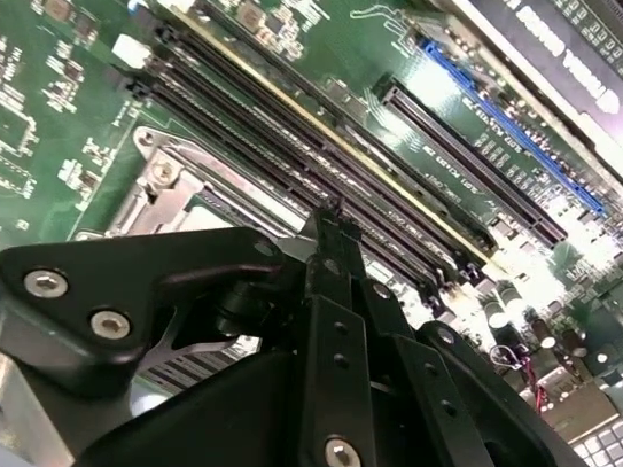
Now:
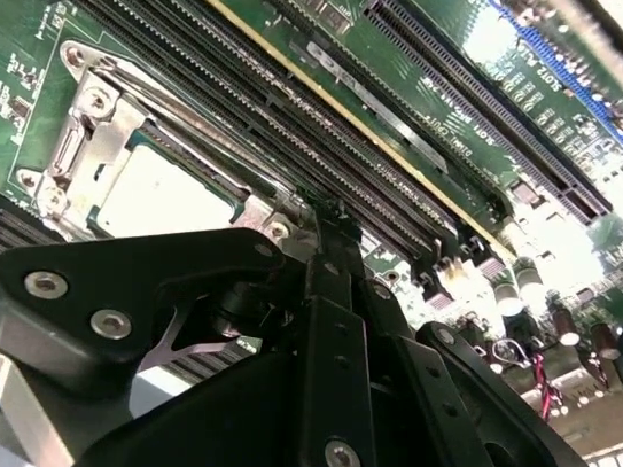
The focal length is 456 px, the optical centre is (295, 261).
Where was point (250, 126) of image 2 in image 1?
[291, 188]
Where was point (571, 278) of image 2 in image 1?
[542, 294]
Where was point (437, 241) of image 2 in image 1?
[439, 270]
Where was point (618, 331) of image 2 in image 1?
[583, 335]
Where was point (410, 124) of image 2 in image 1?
[415, 180]
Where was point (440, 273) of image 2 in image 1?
[444, 295]
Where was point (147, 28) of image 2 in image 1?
[208, 115]
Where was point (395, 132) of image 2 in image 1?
[403, 187]
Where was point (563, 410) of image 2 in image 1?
[550, 405]
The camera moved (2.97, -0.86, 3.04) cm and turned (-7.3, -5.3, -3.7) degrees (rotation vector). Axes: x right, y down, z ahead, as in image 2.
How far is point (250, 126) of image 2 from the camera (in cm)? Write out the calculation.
In image 1: (291, 188)
Lens distortion: small
Corrected for the turn = (291, 188) rotated by (7.3, 5.3, 3.7) degrees = (341, 128)
Parallax in x = 341 - 250 = 91 px
Pixels from centre = 341 - 295 = 46 px
Depth = (focal length * move right - pixels from centre * move ahead) / parallax = (456 * 2.97 - 46 * 3.04) / 91 = (1354.32 - 139.84) / 91 = 1214.48 / 91 = 13.3 cm
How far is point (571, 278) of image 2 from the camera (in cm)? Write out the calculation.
In image 1: (542, 294)
Lens distortion: small
Corrected for the turn = (542, 294) rotated by (7.3, 5.3, 3.7) degrees = (598, 254)
Parallax in x = 598 - 571 = 27 px
Pixels from centre = 598 - 295 = 303 px
Depth = (focal length * move right - pixels from centre * move ahead) / parallax = (456 * 2.97 - 303 * 3.04) / 27 = (1354.32 - 921.12) / 27 = 433.2 / 27 = 16.0 cm
